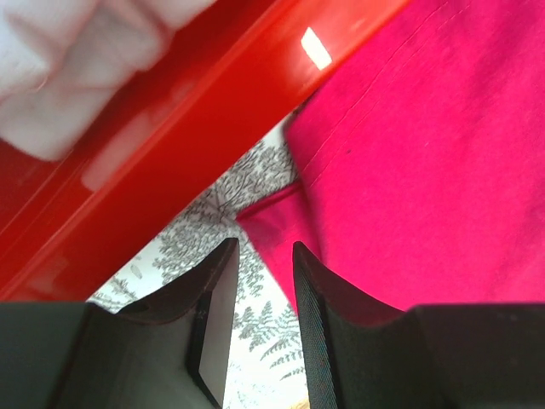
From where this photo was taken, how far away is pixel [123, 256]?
Approx. 63 millimetres
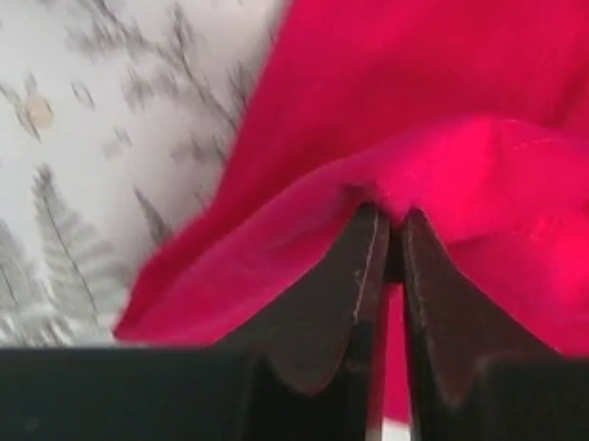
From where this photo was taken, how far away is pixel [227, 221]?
Approx. 249 millimetres
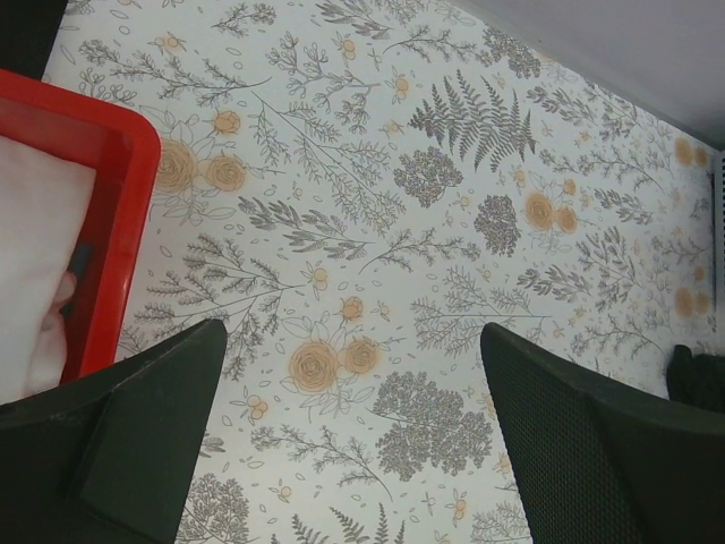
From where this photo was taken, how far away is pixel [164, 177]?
Approx. 311 millimetres
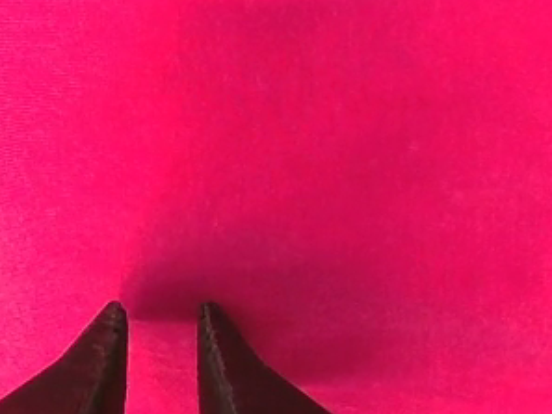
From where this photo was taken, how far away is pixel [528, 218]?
Approx. 126 millimetres
